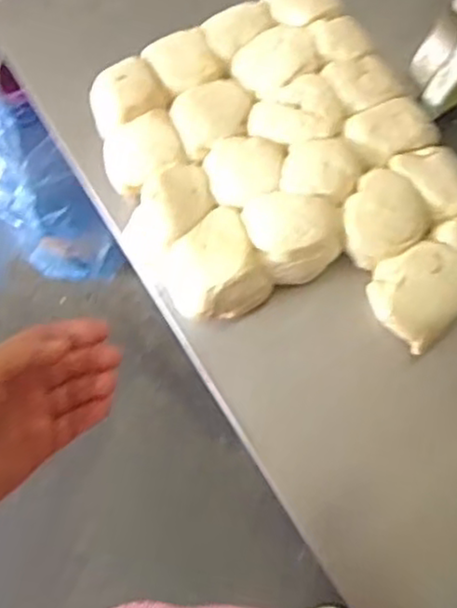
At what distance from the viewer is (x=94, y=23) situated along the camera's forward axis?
689 millimetres

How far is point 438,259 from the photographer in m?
0.509

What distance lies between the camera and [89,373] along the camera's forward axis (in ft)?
1.536

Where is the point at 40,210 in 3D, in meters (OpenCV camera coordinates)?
(-0.291, -0.151, 1.100)

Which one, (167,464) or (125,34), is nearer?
(125,34)

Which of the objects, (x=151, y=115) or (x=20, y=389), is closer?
(x=20, y=389)

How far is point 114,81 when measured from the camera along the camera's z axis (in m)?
0.571

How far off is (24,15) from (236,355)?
0.393 meters

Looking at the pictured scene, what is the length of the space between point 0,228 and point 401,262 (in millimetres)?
931

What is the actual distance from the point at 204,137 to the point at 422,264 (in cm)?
20.7

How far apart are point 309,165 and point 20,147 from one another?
66.5 cm

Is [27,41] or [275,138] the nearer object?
[275,138]

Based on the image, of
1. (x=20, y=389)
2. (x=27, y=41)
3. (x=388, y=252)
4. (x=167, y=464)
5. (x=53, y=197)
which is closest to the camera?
(x=20, y=389)

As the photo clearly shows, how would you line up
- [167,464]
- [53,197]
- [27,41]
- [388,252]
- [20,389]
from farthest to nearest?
[167,464]
[53,197]
[27,41]
[388,252]
[20,389]

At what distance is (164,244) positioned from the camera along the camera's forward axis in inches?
21.29

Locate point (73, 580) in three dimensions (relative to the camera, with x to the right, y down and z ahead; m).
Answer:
(-0.255, 0.451, 1.320)

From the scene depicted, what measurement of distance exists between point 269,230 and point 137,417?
2.907 ft

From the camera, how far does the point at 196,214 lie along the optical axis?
0.542m

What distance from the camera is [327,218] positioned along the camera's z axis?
0.527 m

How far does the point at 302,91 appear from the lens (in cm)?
55.2

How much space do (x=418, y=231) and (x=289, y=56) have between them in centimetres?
18.7

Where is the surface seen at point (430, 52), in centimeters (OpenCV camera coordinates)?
(16.5, -20.5, 52.9)

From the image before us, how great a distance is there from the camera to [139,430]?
135.5 centimetres
